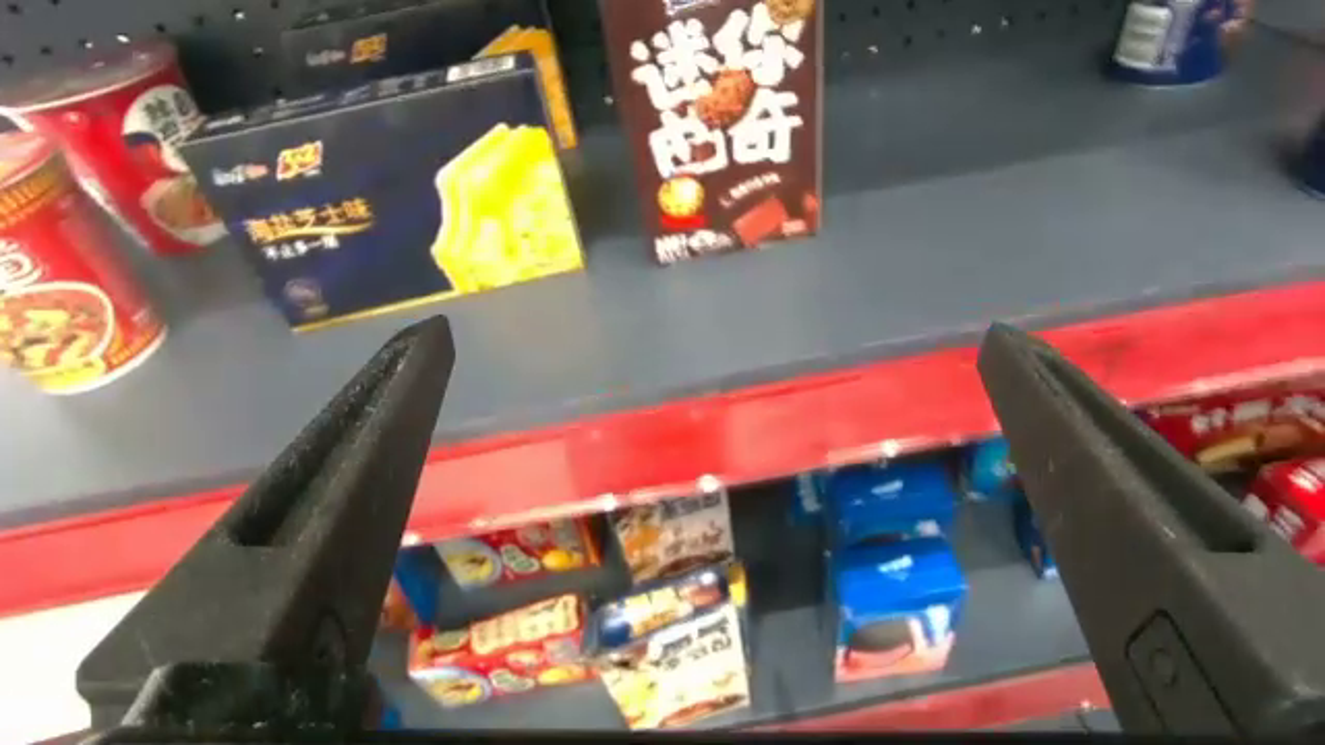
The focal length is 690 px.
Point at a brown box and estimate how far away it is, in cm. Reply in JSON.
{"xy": [715, 58], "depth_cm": 27.8}
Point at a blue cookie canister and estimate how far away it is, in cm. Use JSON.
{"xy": [1170, 50], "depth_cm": 40.4}
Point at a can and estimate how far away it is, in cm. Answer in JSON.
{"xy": [112, 106], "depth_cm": 36.4}
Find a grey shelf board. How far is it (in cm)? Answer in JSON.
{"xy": [1050, 195], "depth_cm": 35.7}
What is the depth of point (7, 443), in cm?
31.5
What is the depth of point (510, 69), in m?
0.286
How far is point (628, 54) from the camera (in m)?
0.274
